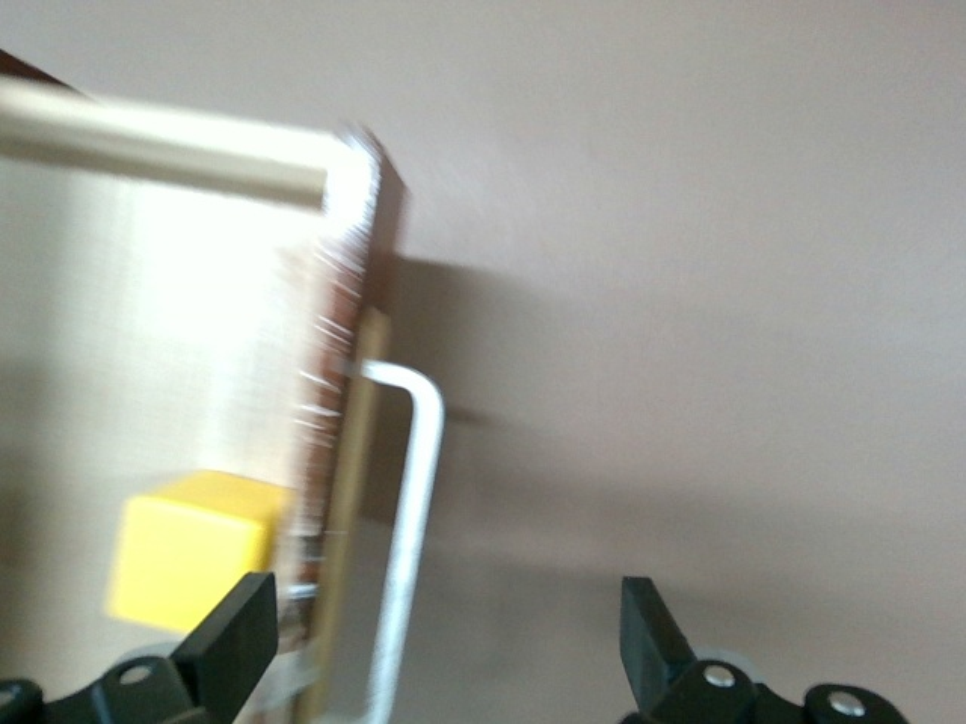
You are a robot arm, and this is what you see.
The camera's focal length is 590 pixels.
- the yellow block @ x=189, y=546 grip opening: 6 centimeters
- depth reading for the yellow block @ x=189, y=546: 22 centimeters
